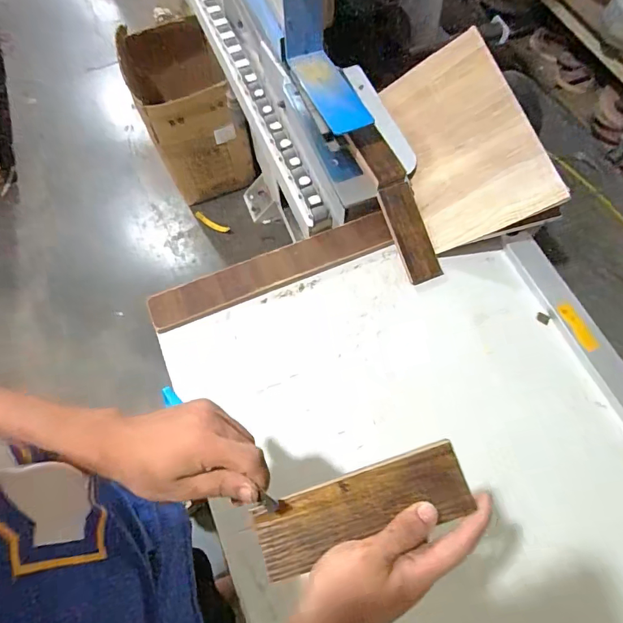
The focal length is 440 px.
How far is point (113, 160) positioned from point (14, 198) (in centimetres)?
47.5

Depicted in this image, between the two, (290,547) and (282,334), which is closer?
(290,547)

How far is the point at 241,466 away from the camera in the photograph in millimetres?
353

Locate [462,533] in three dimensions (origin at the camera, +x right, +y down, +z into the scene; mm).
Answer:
(118, 173, 342)

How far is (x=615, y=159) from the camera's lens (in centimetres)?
194.0

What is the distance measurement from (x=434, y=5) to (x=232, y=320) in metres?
1.04

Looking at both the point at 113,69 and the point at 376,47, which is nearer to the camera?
the point at 376,47

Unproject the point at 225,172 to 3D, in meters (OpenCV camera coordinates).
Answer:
(-0.361, -0.581, 1.835)

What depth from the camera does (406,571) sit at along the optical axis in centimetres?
32.4

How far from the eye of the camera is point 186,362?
2.492 ft

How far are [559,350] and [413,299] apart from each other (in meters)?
0.26

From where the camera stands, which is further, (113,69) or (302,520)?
(113,69)

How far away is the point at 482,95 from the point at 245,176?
1247 mm

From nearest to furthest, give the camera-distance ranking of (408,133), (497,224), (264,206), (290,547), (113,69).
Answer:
(290,547)
(497,224)
(408,133)
(264,206)
(113,69)

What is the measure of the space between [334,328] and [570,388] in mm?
402

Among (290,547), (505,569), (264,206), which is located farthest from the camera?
(264,206)

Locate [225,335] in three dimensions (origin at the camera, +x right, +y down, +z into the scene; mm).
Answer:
(-155, 43, 787)

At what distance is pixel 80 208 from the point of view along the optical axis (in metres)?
2.11

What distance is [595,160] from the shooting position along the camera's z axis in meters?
2.00

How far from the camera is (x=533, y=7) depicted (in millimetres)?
2053

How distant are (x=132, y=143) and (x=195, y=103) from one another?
0.86 metres

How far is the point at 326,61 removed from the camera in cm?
92.6

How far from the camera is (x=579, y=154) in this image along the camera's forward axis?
2044mm
